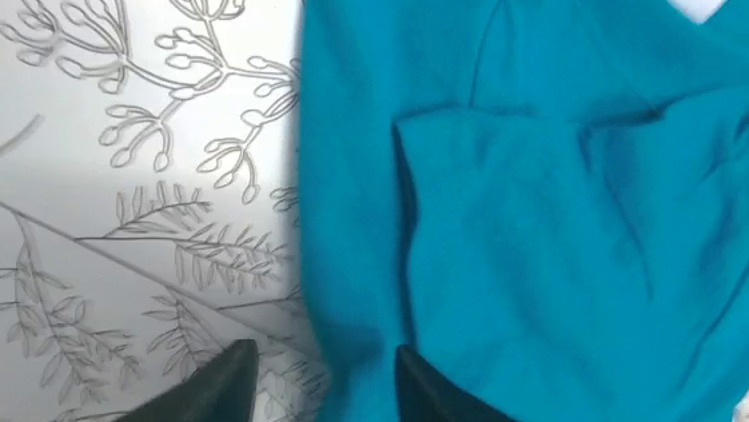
1. Give the straight-line distance between the teal cloth located at x=533, y=146 and the tool tip. [millimetres] Number only.
93
